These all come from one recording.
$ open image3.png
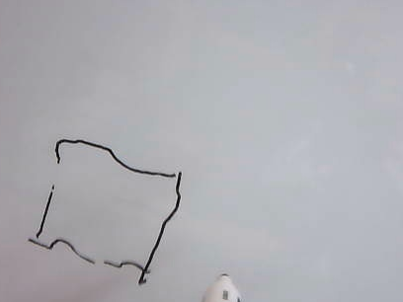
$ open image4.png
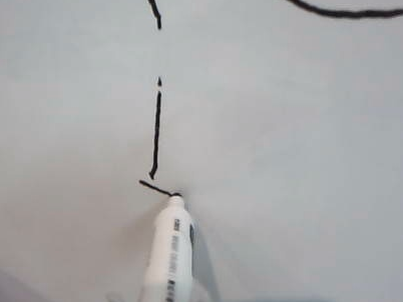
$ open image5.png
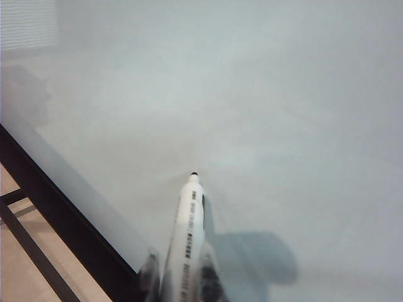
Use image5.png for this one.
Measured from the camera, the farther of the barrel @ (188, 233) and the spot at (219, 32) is the spot at (219, 32).
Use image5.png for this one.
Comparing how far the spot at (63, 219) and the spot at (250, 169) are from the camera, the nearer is the spot at (250, 169).
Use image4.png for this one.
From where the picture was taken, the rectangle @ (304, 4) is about 12.7 cm away.
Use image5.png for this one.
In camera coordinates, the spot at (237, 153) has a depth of 16.8 cm.
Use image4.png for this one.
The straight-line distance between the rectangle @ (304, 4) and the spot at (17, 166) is 18.5 cm.
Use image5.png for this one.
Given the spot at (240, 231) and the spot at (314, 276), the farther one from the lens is the spot at (240, 231).
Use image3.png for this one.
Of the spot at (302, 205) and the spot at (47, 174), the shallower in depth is the spot at (302, 205).
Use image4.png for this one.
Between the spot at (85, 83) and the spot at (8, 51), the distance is 4.6 cm.
